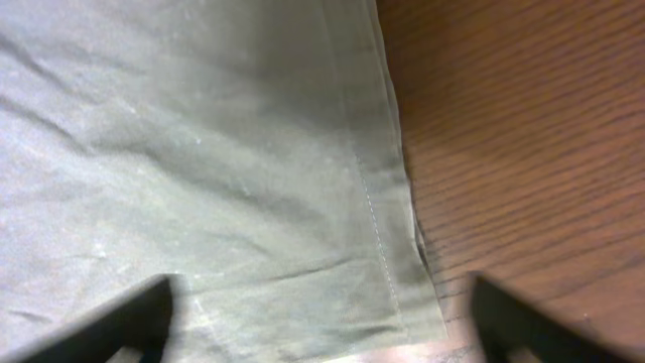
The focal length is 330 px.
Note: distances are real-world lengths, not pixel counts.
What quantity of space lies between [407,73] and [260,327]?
0.478 ft

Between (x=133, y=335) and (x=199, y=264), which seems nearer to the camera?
(x=133, y=335)

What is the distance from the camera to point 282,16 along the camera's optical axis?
0.449ft

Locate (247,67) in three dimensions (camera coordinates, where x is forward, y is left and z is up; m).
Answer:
(0.143, 0.032, 0.049)

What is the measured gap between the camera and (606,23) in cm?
12.9

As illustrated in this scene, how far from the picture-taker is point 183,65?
0.473 ft

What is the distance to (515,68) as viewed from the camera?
13.5 centimetres

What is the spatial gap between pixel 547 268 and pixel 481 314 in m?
0.10

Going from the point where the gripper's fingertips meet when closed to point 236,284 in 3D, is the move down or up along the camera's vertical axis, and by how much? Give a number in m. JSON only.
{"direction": "down", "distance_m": 0.019}

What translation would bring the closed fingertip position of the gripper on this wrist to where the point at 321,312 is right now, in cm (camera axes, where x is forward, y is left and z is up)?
(7.3, -0.1, -3.3)

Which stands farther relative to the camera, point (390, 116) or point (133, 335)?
point (390, 116)

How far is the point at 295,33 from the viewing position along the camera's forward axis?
138mm

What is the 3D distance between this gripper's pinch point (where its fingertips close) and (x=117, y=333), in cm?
5.0

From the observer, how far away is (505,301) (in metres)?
0.07

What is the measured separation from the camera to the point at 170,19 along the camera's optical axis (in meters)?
0.14

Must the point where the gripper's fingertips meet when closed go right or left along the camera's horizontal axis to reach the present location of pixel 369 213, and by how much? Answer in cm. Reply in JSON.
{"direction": "right", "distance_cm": 2.4}

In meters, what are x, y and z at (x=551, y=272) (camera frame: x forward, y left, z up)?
(0.155, -0.111, -0.044)

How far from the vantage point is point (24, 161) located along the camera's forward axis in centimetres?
16.1

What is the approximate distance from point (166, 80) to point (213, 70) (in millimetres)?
22

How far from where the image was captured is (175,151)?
0.15 meters

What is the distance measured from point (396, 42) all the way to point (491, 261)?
0.362 ft

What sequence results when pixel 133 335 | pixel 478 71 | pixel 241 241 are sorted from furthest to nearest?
1. pixel 241 241
2. pixel 478 71
3. pixel 133 335

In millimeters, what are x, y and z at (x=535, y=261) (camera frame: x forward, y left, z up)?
(154, -103, -39)

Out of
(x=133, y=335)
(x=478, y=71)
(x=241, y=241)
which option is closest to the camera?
(x=133, y=335)

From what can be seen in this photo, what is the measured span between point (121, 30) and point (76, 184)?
0.257 ft

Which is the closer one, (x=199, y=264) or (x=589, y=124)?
(x=589, y=124)

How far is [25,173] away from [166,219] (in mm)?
75
